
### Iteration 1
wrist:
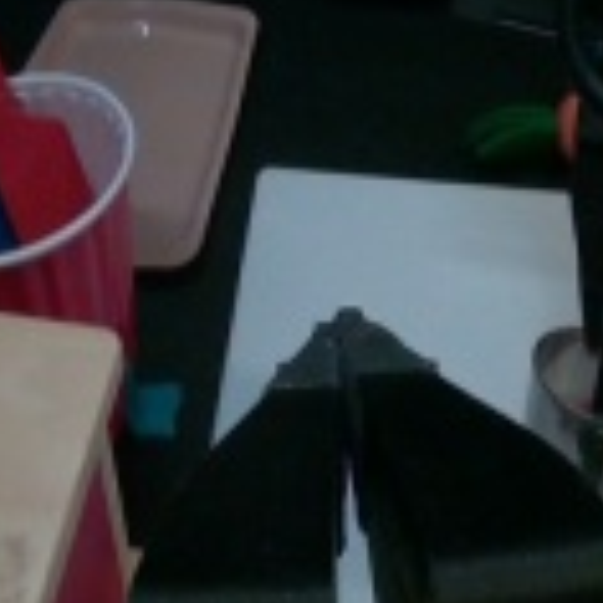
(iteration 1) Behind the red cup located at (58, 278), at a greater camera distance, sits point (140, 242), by 16 centimetres.

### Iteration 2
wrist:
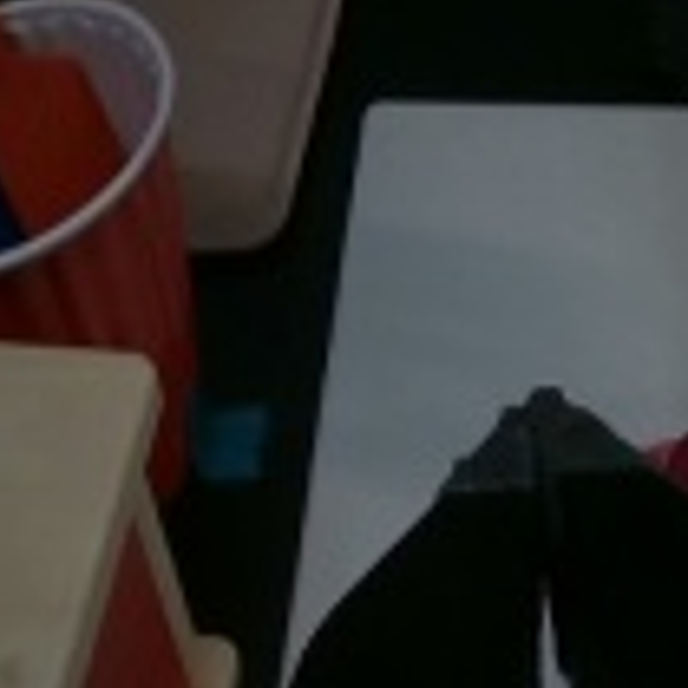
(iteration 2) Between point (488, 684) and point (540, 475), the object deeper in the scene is point (540, 475).
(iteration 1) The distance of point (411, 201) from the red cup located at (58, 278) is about 23 centimetres.

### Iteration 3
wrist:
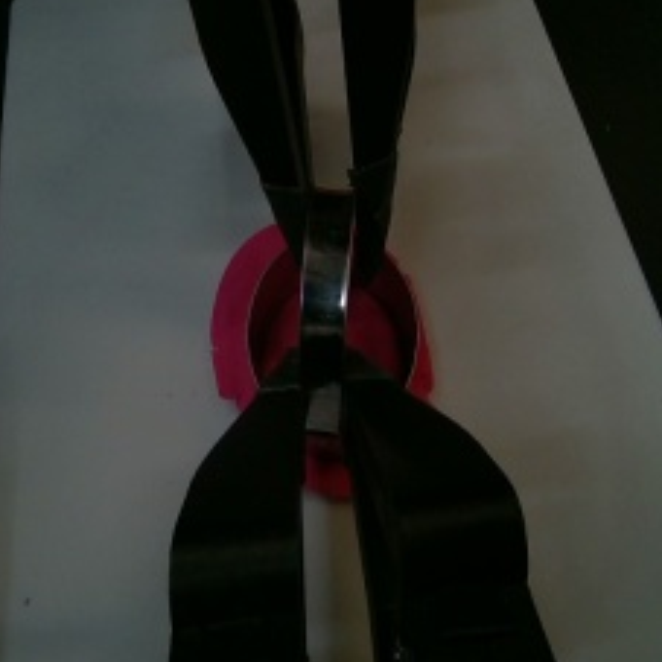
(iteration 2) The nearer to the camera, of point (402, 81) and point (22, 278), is point (22, 278).
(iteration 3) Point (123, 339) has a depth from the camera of 16 centimetres.
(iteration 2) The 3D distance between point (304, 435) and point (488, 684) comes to 28 centimetres.
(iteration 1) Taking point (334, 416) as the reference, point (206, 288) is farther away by 31 centimetres.
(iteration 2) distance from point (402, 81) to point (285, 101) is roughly 5 centimetres
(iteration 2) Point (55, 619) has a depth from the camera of 21 centimetres.
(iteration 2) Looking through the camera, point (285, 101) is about 46 centimetres away.
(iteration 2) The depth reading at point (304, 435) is 36 centimetres.
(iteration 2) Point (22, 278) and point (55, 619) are 8 centimetres apart.
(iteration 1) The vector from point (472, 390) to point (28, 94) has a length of 22 centimetres.
